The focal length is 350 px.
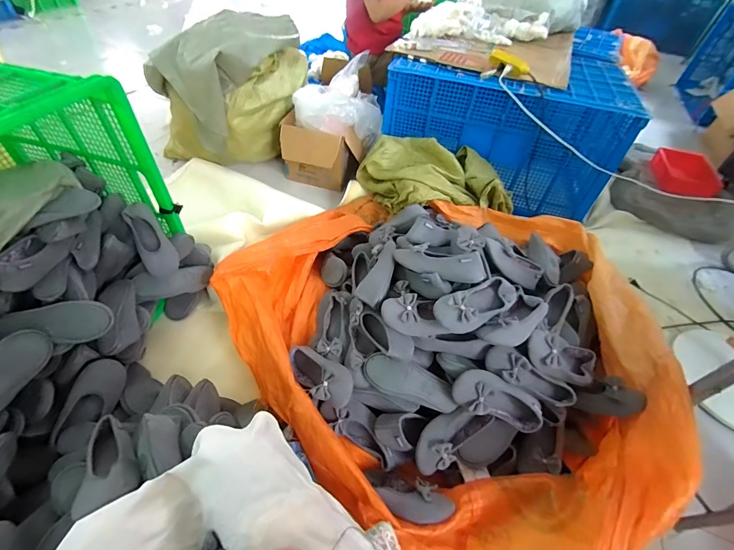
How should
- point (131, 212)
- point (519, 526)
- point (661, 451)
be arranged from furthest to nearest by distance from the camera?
point (131, 212) > point (519, 526) > point (661, 451)

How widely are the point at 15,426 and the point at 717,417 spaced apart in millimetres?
1845

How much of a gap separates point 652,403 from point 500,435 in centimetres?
34.6

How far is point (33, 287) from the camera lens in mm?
806

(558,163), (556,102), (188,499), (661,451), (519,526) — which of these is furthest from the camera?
(558,163)

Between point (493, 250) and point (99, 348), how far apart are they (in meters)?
1.06

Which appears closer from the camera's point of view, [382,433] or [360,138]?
[382,433]

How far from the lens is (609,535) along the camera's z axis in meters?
0.59

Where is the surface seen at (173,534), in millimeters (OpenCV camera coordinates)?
(-260, 349, 464)

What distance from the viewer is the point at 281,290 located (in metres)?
1.17

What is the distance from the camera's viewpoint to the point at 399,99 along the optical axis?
147.3 centimetres

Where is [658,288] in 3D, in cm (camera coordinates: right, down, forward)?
(126.1, 5.7, 149.7)

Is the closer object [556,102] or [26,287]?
[26,287]

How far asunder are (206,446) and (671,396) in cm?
92.7

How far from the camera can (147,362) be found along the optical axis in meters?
1.06

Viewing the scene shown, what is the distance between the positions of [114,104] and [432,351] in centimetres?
99.7

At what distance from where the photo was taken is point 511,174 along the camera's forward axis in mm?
1551

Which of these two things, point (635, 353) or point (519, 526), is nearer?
point (519, 526)

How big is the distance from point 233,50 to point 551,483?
5.503ft

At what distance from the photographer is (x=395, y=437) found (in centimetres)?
80.5

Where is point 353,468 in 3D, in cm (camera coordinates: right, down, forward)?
(-2.9, 41.2, 73.6)

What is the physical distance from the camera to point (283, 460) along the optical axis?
0.50 metres

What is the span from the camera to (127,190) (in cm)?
104.8
